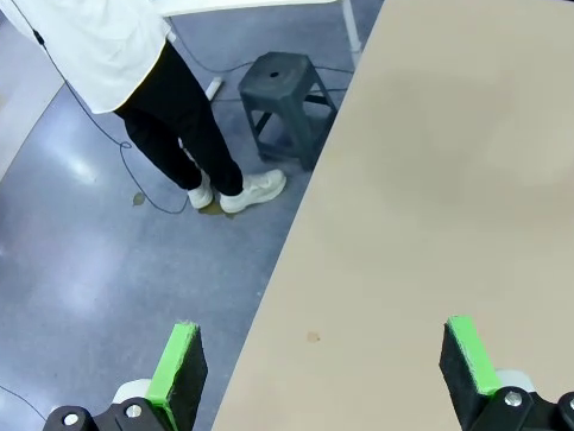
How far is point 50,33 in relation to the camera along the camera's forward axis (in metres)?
0.952

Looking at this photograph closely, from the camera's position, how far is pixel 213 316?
1.701m

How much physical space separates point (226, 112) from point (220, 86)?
8.87 inches

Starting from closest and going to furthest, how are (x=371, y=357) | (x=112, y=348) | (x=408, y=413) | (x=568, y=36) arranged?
(x=408, y=413) < (x=371, y=357) < (x=568, y=36) < (x=112, y=348)

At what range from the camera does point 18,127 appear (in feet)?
10.063

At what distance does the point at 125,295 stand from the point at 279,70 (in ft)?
3.960

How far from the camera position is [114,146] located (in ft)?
8.040

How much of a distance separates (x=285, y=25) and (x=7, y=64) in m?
3.517

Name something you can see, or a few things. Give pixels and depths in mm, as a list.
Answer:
- dark stool [290,103]: 1616 mm

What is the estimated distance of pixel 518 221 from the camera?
2.013ft

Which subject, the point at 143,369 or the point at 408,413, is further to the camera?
the point at 143,369

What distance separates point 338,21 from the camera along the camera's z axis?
7.992 feet

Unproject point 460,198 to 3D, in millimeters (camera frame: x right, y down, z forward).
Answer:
(282, -27, 665)

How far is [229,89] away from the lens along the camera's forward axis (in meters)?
2.371

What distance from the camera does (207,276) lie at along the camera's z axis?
71.00 inches

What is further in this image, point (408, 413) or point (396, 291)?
point (396, 291)

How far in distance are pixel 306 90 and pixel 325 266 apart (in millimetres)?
1130

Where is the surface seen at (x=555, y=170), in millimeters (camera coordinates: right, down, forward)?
(456, -77, 634)
